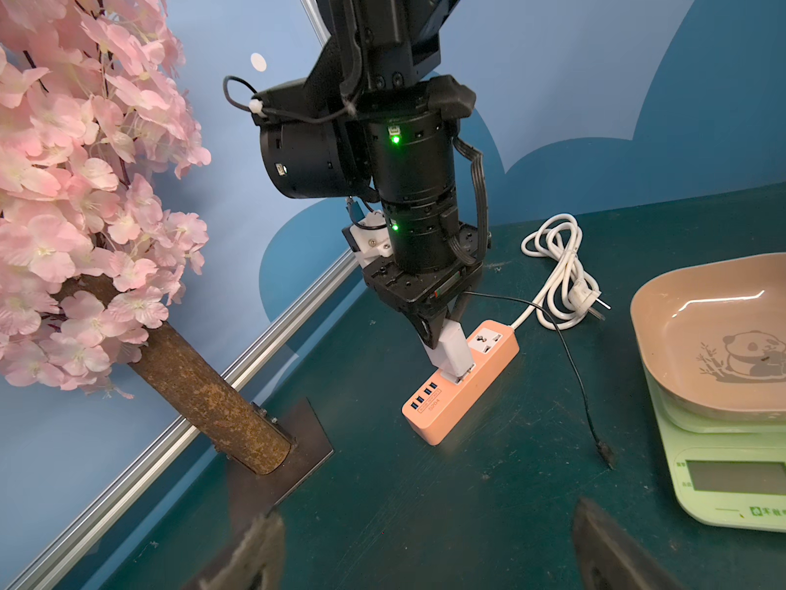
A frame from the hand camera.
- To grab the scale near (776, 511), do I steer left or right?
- For the scale near (776, 511), it's right.
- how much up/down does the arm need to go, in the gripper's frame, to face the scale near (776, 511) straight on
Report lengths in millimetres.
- I'd say 99 millimetres down.
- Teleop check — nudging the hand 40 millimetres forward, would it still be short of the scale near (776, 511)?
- yes
